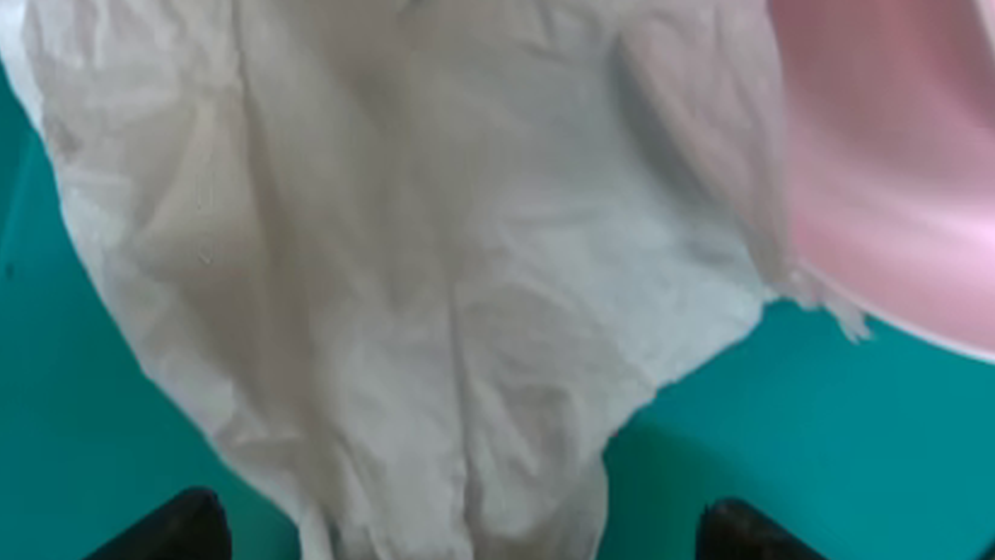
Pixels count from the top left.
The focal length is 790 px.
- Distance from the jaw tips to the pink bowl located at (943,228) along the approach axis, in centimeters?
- About 4.7 centimeters.
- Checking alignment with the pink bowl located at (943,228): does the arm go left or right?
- Right.
